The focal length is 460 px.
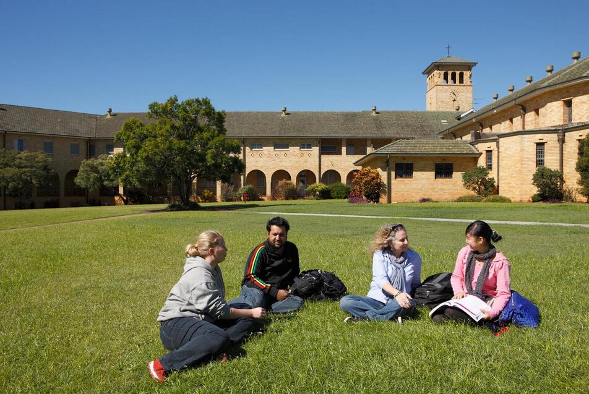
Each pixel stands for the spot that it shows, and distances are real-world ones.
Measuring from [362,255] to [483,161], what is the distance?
27044 millimetres

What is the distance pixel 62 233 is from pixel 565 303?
14969mm

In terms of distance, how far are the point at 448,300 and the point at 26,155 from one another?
46694 mm

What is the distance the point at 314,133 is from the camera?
163ft

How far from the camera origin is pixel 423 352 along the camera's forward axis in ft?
13.4

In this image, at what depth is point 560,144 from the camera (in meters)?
28.9

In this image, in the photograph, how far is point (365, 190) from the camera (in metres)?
33.8

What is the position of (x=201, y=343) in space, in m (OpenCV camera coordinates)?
(-0.82, 1.30, 4.06)

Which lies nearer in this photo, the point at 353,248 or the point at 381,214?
the point at 353,248

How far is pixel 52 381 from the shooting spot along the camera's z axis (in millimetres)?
3793

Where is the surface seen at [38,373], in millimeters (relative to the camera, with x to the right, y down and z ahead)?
(-2208, 1522, 3959)

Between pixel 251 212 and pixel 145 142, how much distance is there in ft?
30.6

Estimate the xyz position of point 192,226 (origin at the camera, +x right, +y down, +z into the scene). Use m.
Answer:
(-4.01, 1.15, 18.08)

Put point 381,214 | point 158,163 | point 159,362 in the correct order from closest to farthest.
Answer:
point 159,362 < point 381,214 < point 158,163

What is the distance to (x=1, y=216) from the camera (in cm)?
2730

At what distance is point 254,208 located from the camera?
31578 millimetres

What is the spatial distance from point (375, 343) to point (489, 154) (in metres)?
32.1

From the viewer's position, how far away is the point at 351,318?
5234 millimetres

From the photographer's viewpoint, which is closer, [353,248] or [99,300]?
[99,300]

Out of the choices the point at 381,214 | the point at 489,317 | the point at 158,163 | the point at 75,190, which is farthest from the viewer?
the point at 75,190

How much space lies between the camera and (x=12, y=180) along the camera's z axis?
4091 centimetres

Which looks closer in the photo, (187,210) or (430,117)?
(187,210)

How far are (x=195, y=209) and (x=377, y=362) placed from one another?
29276 mm
